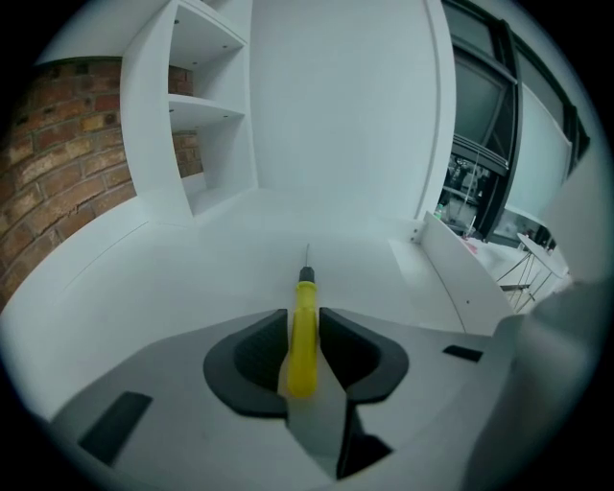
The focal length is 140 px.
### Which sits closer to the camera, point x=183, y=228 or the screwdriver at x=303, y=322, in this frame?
The screwdriver at x=303, y=322.

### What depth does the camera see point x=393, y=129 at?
49.2 cm.

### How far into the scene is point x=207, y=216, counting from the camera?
27.3 cm.

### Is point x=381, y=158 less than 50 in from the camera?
Yes.

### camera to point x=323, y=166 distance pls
65.8 cm.

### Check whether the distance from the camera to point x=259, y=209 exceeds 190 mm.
Yes.

